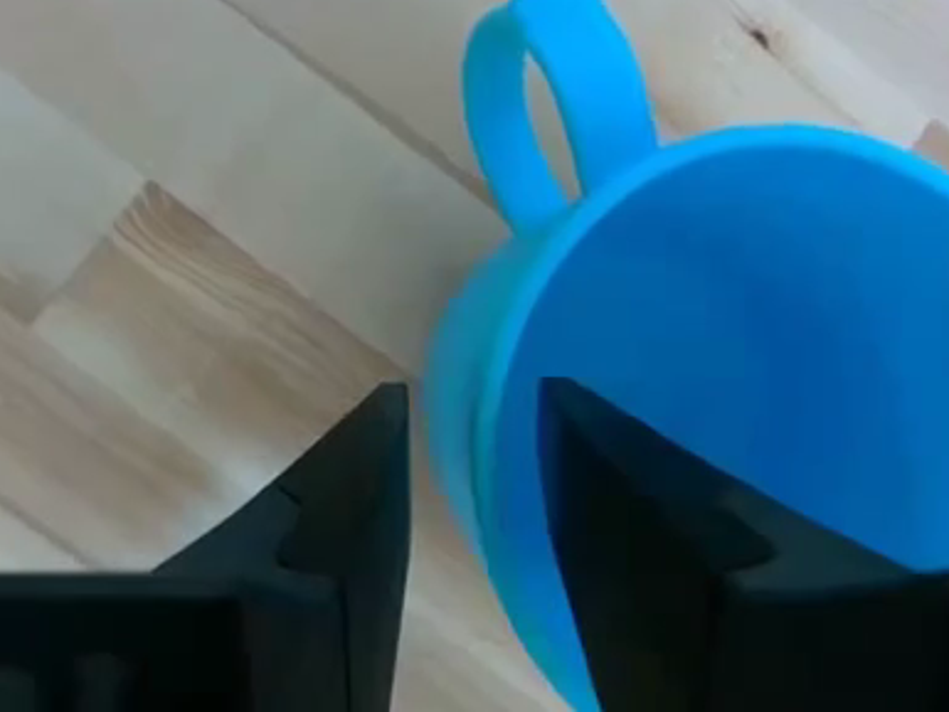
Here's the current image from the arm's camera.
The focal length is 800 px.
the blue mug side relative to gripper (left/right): right
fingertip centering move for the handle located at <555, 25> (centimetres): right 1 and up 5
